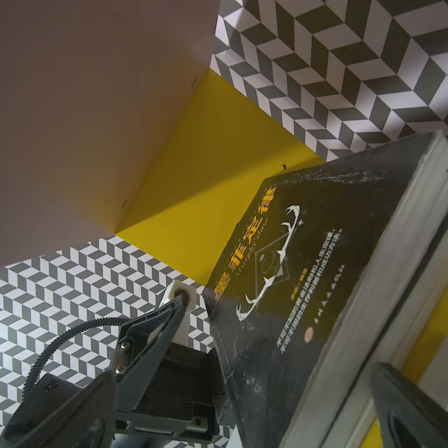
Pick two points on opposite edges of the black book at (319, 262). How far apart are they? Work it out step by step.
Real size ≈ 12.5 cm
Opposite edges: (236, 416), (385, 144)
Apparent size = √((385 - 236)² + (416 - 144)²) = 310 px
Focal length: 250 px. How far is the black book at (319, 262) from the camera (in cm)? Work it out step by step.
Distance = focal length × real size / apparent size = 250 × 12.5 / 310 = 10.1 cm
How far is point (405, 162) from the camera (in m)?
0.087
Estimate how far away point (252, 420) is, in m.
0.100
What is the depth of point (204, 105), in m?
0.292
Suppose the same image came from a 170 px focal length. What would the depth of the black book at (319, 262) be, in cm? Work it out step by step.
Distance = focal length × real size / apparent size = 170 × 12.5 / 310 = 6.9 cm
